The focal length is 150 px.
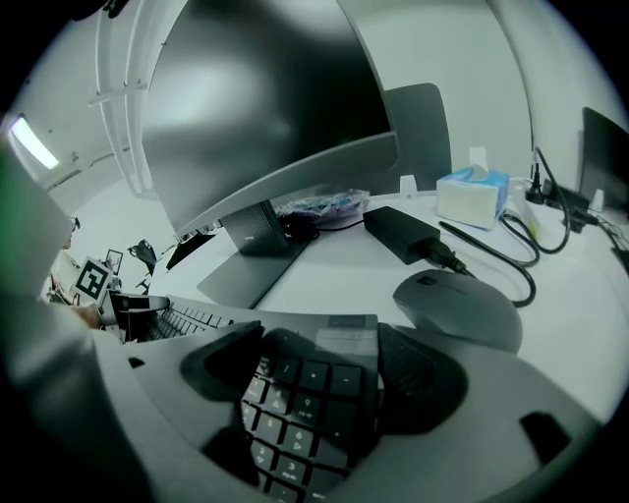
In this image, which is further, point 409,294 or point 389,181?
point 389,181

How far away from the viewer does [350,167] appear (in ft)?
0.218

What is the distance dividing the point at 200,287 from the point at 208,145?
0.282 m

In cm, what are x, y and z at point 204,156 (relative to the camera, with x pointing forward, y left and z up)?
(11.2, 11.1, 9.2)

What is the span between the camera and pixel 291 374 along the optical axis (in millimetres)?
81

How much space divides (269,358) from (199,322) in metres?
0.106

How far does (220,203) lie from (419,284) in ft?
0.685

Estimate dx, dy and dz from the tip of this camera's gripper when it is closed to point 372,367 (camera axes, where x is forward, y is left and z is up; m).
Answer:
(-0.031, -0.042, -0.021)

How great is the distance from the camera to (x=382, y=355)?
0.283 feet

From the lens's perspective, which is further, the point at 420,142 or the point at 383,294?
the point at 420,142

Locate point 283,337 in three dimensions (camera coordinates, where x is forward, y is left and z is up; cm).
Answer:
(10.5, 2.7, -6.9)

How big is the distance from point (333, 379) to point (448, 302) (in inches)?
3.84

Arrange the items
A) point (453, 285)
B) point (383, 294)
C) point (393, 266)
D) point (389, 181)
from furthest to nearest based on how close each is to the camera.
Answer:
1. point (389, 181)
2. point (393, 266)
3. point (383, 294)
4. point (453, 285)

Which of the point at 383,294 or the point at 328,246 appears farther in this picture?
the point at 328,246

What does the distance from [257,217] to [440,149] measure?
0.398 m

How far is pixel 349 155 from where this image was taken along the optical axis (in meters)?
0.063

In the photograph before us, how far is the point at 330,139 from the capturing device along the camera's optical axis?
0.064 metres

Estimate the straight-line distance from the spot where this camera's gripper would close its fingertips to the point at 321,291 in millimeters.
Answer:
66

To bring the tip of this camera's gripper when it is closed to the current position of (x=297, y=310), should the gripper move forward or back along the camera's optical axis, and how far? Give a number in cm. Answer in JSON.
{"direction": "forward", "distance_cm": 5.0}

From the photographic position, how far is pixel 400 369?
0.068 meters

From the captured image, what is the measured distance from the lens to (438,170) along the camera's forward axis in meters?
0.253

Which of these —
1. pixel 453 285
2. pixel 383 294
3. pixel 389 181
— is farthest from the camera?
pixel 389 181

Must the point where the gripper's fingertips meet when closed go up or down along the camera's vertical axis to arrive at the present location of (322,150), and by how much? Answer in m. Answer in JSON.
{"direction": "up", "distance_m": 0.105}

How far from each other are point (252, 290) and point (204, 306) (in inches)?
2.66

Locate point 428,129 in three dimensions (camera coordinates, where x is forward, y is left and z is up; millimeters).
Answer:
(214, -230, 252)

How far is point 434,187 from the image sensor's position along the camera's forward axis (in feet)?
0.919

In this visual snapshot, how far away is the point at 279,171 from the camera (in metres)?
0.086
